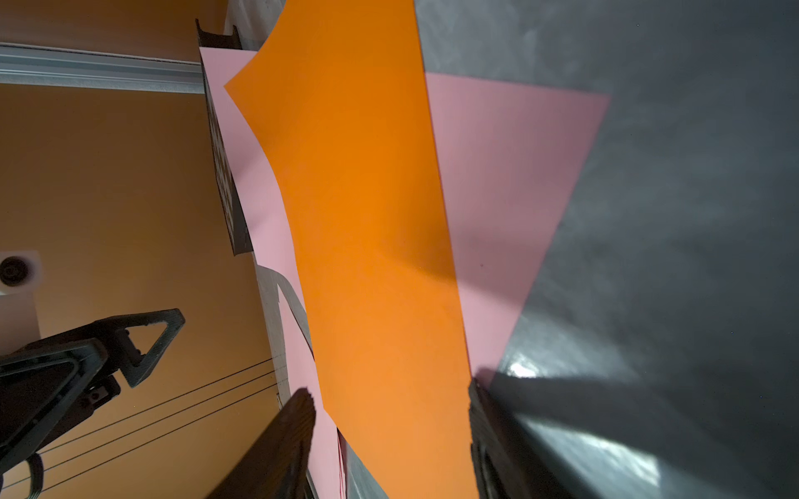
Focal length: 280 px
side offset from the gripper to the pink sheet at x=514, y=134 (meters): right: 0.030
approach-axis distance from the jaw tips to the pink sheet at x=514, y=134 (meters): 0.012
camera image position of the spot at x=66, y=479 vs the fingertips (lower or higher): lower
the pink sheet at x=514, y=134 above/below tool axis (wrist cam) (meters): up: 0.079
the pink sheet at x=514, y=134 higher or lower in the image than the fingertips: higher
